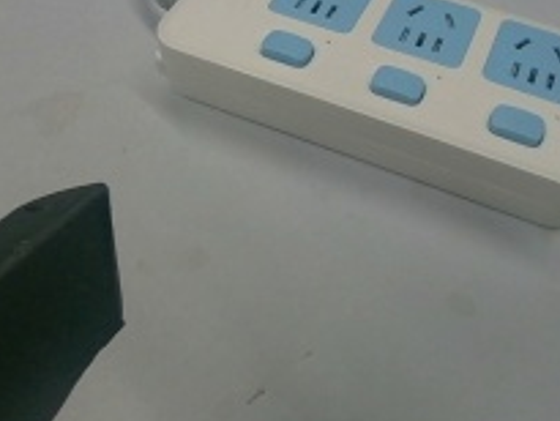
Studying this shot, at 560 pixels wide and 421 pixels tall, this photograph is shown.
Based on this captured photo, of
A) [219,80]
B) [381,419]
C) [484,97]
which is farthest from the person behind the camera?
[219,80]

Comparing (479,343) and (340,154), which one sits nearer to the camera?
(479,343)

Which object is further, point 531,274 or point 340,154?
point 340,154

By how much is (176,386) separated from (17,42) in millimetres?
165

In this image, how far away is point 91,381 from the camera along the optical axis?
0.608 ft

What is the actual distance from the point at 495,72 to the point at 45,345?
17.2 cm

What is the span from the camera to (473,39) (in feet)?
0.681

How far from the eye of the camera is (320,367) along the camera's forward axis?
0.182 m

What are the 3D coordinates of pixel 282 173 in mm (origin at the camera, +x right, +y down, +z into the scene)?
(2, -14, 218)

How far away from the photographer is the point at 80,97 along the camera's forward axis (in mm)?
242

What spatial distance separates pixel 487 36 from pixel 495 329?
105 mm

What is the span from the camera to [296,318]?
19.1 centimetres

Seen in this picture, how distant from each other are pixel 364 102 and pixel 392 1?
0.171ft

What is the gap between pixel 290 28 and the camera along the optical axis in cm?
21.5

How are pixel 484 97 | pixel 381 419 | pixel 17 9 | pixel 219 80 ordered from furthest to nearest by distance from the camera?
pixel 17 9 → pixel 219 80 → pixel 484 97 → pixel 381 419

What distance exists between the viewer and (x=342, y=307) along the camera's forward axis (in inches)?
7.53

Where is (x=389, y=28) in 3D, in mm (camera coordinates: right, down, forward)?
(40, -67, 212)

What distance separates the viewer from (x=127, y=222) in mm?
212

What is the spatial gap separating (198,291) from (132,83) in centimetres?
9.6

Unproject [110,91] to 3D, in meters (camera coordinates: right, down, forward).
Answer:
(-0.067, -0.048, 0.243)

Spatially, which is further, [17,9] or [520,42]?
[17,9]

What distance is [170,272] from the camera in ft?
0.661

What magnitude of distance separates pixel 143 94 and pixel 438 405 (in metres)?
0.159
